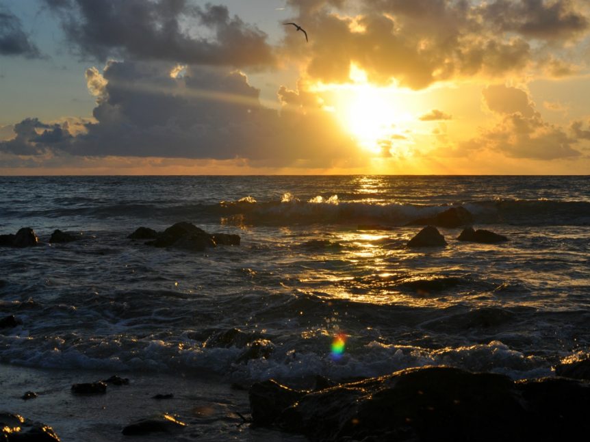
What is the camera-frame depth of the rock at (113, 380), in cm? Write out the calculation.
Opposite edges: (101, 380), (129, 380)
True size across the line of sight ≈ 35.7 cm
Apparent size = 129 - 101 = 28 px
Focal length ≈ 590 px
Depth = focal length * true size / apparent size = 590 * 35.7 / 28 = 752.2 cm
